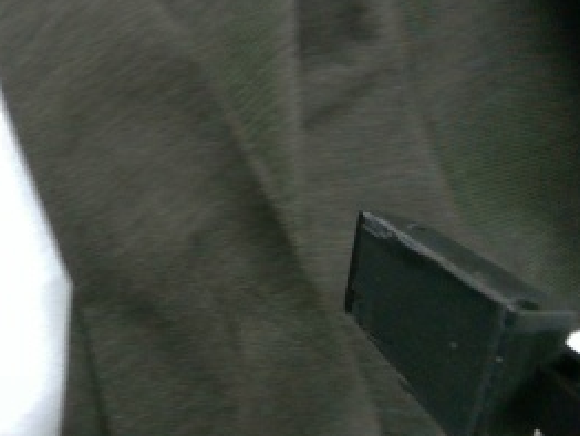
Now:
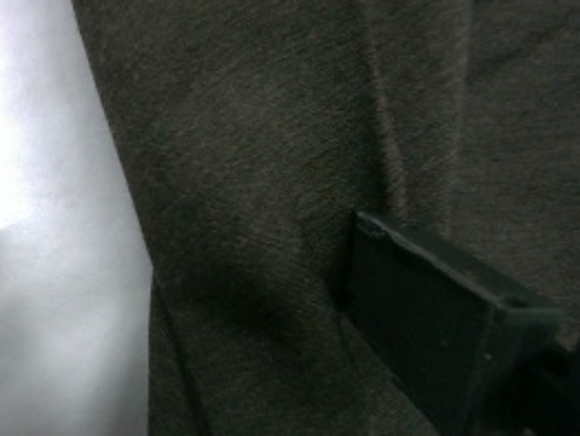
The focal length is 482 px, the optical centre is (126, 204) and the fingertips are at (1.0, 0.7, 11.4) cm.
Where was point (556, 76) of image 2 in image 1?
[374, 121]
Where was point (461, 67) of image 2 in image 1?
[298, 116]
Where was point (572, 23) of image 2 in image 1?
[379, 82]
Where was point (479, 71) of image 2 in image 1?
[314, 120]
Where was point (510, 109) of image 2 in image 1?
[343, 146]
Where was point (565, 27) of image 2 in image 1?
[375, 85]
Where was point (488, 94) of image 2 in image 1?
[327, 136]
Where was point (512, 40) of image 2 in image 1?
[331, 96]
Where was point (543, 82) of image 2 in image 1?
[365, 126]
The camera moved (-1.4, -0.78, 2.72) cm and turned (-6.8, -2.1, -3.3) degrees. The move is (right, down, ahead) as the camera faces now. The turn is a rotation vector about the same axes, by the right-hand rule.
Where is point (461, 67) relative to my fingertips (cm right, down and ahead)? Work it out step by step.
Match in image 1: (298, 116)
Lens distortion: small
With the camera's turn undone = (298, 116) rotated by (6.8, 2.1, 3.3) degrees = (330, 65)
Disparity in x = 330 − 461 = -131 px
Pixels from centre = 330 − 126 = 204 px
Depth = (focal length × move right − pixels from centre × move ahead) ÷ disparity = (482 × (-1.4) − 204 × 2.72) ÷ (-131) = (-674.8 − 554.88) ÷ (-131) = -1229.68 ÷ (-131) = 9.4 cm
Right of the camera = (x − centre x) × depth ÷ focal length = (461 − 126) × 9.4 ÷ 482 = 6.5 cm
Down from the camera = (y − centre y) × depth ÷ focal length = (67 − 204) × 9.4 ÷ 482 = -2.7 cm
Offset = (right, down, depth) − fingertips = (6.5, -2.7, 9.4) − (1.0, 0.7, 11.4) = (5.5, -3.4, -2.0) cm
Between the fingers? no
